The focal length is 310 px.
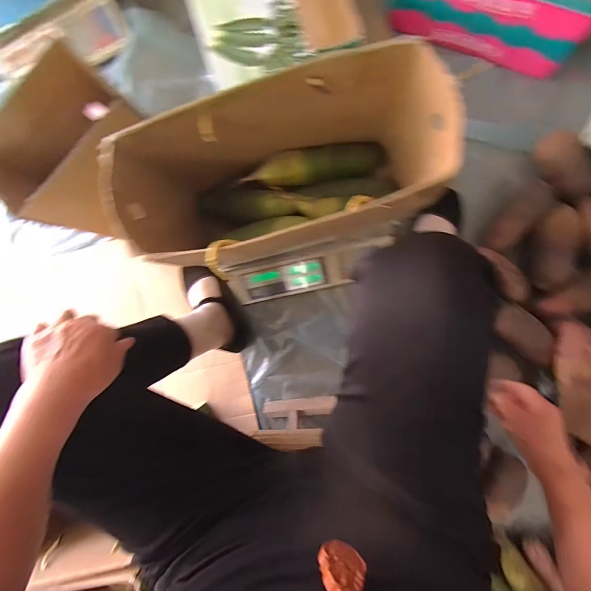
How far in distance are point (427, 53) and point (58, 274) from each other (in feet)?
3.426

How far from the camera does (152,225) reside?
446 mm

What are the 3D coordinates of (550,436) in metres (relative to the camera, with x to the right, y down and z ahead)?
(0.321, 0.177, 0.391)

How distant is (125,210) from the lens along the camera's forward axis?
377mm

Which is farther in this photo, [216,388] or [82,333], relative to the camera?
[216,388]

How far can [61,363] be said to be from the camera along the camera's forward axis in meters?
0.297

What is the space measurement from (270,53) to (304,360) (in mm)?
605

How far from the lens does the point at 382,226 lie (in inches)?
22.27

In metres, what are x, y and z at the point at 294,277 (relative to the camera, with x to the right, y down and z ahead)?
(-0.002, -0.039, 0.653)

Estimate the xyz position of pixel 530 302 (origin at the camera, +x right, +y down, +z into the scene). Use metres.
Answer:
(0.465, 0.015, 0.614)

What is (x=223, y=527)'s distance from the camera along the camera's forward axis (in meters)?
0.319

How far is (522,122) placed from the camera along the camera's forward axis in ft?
1.993

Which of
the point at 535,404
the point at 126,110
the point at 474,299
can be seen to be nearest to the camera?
the point at 474,299

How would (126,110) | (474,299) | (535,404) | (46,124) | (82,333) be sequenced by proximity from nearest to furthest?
1. (474,299)
2. (82,333)
3. (535,404)
4. (126,110)
5. (46,124)

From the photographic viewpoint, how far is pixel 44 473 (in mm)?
274

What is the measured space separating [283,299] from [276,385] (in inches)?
7.78

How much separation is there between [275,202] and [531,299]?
532 millimetres

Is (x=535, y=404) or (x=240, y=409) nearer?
(x=535, y=404)

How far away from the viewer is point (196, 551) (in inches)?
12.46

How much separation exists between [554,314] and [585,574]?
437 mm

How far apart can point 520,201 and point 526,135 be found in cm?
14.2

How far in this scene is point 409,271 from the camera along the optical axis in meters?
0.270
